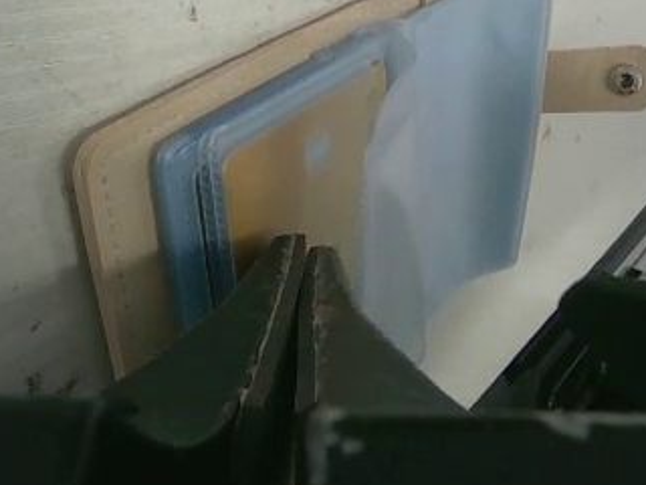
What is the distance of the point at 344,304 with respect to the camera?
0.111m

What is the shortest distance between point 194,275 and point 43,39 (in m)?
0.049

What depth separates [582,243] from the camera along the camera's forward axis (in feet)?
1.351

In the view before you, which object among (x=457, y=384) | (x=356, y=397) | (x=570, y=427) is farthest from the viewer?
(x=457, y=384)

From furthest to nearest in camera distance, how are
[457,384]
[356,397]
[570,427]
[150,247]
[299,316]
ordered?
1. [457,384]
2. [150,247]
3. [299,316]
4. [356,397]
5. [570,427]

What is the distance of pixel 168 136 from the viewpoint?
0.129 metres

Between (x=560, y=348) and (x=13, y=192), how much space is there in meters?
0.351

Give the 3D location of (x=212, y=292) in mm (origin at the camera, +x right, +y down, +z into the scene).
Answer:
(-20, 9, 145)

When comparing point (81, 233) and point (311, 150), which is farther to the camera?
point (311, 150)

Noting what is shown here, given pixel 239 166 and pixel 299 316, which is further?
pixel 239 166

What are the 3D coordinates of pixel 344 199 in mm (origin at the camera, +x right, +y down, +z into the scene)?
(5, -10, 171)

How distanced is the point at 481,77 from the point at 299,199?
3.21 inches

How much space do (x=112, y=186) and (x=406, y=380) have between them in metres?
0.059

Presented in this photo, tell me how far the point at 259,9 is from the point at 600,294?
101 mm

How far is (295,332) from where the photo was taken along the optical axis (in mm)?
103

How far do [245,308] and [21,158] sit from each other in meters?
0.038

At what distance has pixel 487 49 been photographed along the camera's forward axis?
0.210 metres

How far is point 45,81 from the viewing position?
0.364 feet

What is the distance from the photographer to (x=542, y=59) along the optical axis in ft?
0.727

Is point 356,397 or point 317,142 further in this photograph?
point 317,142

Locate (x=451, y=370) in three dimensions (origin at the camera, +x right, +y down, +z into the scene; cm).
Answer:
(4.6, 4.6, 29.3)

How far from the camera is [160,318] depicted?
5.51 inches

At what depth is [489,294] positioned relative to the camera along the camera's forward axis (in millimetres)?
305
